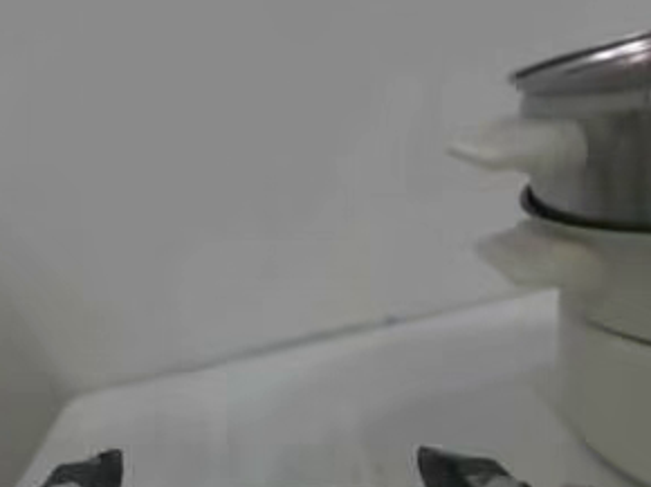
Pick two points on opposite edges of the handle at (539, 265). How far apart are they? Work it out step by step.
True size ≈ 2.8 cm
Endpoints: (531, 286), (552, 234)
Size in the image = √((552 - 531)² + (286 - 234)²) = 56 px
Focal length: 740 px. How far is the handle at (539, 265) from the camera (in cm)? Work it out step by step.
Depth = focal length × true size / size in the image = 740 × 2.8 / 56 = 37.0 cm
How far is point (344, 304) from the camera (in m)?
0.73
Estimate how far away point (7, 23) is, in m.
0.68
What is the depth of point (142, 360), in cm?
75.6
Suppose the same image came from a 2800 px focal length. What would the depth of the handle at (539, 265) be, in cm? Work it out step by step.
Depth = focal length × true size / size in the image = 2800 × 2.8 / 56 = 140.0 cm
